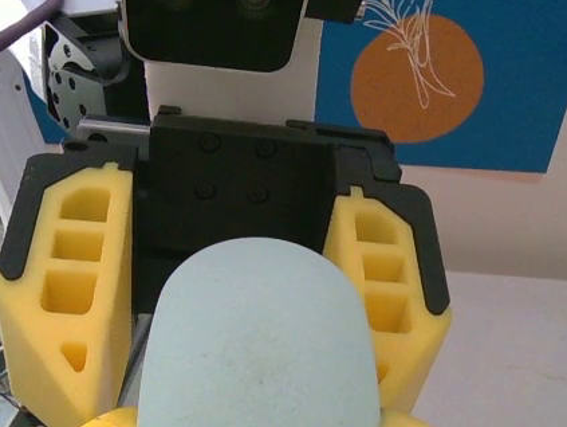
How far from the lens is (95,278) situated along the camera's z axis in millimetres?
109

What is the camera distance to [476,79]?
0.674m

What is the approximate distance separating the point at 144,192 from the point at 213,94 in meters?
0.037

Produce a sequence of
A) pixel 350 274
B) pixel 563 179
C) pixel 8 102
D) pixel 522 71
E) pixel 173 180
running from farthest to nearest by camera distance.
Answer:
pixel 563 179 > pixel 522 71 > pixel 8 102 > pixel 173 180 > pixel 350 274

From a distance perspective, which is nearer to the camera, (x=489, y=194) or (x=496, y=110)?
(x=496, y=110)

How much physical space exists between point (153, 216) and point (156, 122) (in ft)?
0.092

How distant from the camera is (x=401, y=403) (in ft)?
0.350

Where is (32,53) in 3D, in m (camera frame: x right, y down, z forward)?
(-0.140, -0.089, 0.291)

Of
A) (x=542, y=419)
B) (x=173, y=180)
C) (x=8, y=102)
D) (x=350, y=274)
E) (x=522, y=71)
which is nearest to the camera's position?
(x=350, y=274)

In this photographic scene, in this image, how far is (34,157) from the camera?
12.6 cm

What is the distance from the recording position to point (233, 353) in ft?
0.282

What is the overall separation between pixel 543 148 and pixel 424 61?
0.651ft

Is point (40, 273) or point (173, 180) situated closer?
point (40, 273)

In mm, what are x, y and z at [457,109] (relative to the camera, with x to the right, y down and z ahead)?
(221, -131, 692)

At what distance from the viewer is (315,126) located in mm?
166

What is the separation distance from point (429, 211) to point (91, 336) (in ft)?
0.287

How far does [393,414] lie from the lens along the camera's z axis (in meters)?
0.084

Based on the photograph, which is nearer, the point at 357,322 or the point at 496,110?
the point at 357,322

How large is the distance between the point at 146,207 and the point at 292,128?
5.0cm

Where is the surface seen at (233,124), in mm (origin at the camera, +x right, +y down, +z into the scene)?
(-15, -26, 156)

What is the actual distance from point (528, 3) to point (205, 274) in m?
0.657

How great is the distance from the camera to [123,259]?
11.7cm

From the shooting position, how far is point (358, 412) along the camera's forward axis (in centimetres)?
8.0
